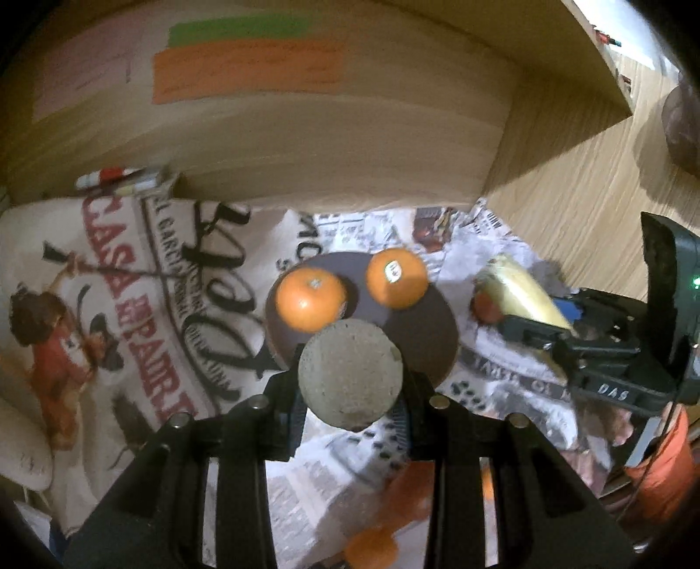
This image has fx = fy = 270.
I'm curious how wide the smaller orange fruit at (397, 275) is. roughly 6.3 cm
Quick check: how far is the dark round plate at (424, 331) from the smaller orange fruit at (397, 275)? roughly 6.7 cm
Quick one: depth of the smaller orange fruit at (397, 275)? roughly 25.7 cm
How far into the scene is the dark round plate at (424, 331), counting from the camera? roughly 26.9 cm
